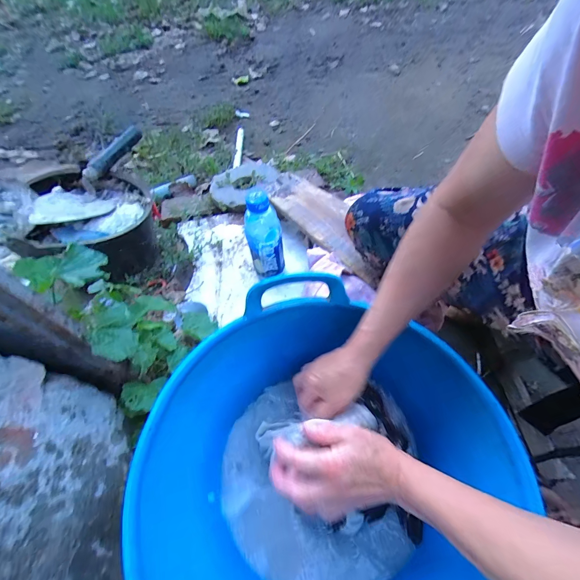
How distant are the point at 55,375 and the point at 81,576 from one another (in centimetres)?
20.9

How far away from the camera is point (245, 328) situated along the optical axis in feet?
1.323

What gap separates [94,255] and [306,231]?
42.3 centimetres

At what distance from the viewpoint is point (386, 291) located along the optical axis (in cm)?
33.1

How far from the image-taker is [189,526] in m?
0.342

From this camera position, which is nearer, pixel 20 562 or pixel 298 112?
pixel 20 562

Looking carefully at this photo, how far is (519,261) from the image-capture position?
1.214 ft

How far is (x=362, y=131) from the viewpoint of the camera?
1.133 metres

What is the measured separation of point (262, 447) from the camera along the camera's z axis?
41.3 centimetres

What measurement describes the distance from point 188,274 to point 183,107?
1.059 m

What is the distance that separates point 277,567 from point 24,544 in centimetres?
27.7

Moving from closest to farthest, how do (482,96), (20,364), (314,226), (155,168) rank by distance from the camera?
(20,364), (314,226), (155,168), (482,96)

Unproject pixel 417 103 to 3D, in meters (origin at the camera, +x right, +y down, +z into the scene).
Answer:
(0.549, -0.801, 1.247)

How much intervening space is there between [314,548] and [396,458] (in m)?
0.209

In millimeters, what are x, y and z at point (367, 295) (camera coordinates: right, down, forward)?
(146, 10, 545)

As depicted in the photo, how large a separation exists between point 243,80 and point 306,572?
1.860 metres

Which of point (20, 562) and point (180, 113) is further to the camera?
point (180, 113)

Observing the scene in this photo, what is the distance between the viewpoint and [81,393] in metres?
0.359

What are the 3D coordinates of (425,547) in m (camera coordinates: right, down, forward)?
(0.168, 0.319, 0.360)

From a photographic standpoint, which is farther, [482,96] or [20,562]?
[482,96]

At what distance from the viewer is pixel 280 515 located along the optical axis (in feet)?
1.312

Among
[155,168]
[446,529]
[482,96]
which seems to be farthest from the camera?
[482,96]

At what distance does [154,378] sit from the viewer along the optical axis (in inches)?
18.08
